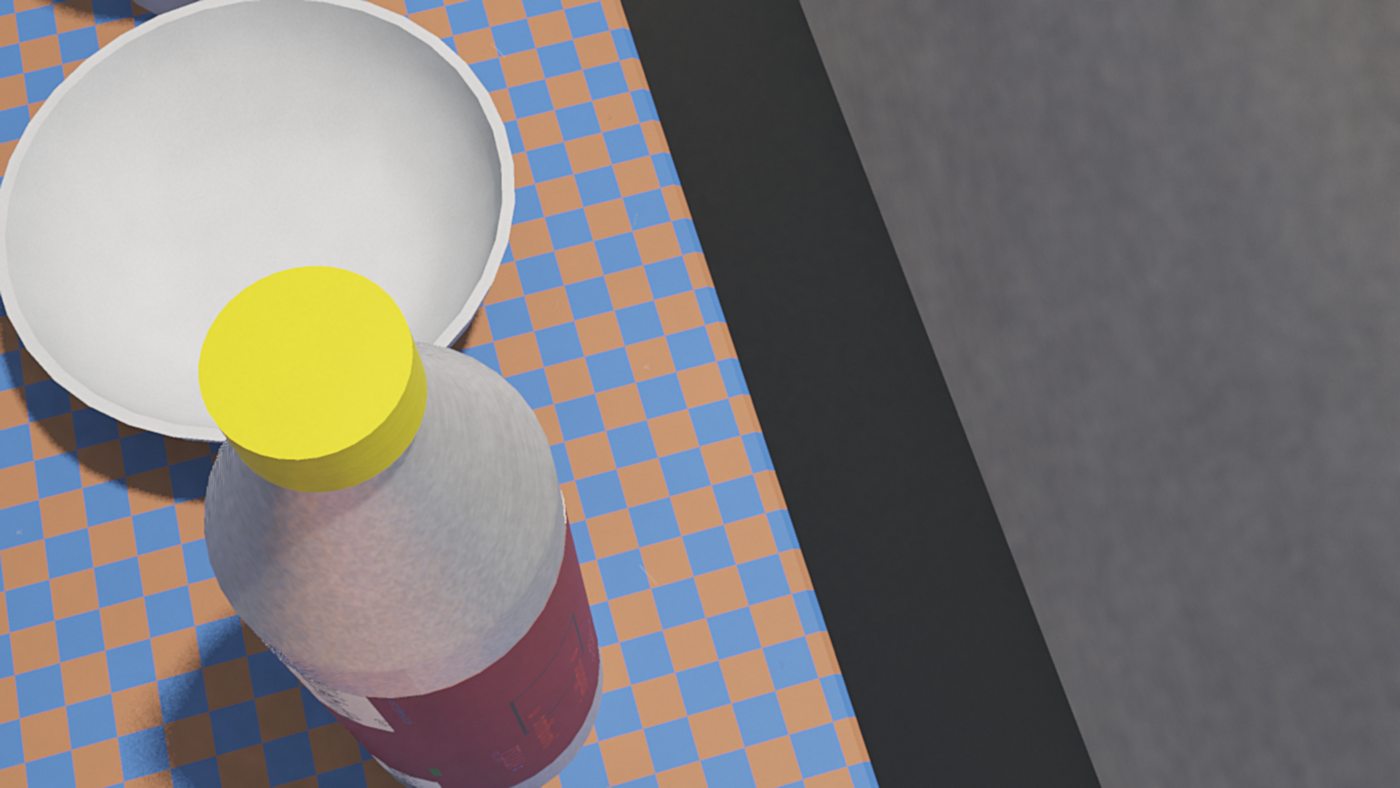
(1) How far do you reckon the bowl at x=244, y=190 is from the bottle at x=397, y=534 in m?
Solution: Close to 0.229 metres.
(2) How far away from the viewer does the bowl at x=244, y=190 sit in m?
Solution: Its depth is about 0.448 metres.
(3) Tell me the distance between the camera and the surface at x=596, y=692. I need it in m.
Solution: Looks like 0.381 metres.
